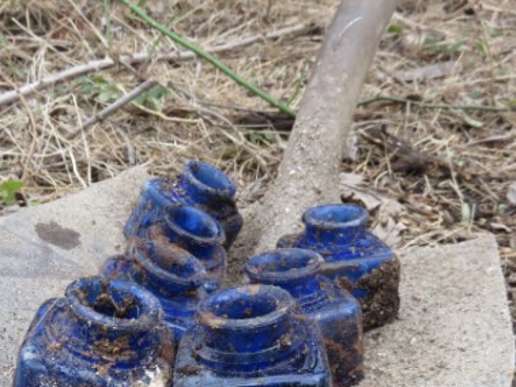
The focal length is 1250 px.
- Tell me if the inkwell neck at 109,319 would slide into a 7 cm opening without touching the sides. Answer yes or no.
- yes
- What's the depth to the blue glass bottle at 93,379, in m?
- about 0.389 m
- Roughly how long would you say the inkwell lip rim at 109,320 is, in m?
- about 0.032 m
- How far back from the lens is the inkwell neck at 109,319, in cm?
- about 38.9 cm
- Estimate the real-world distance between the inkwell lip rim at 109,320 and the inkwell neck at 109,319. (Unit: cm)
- about 0.1 cm
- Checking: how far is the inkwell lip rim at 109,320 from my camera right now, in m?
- about 0.388 m
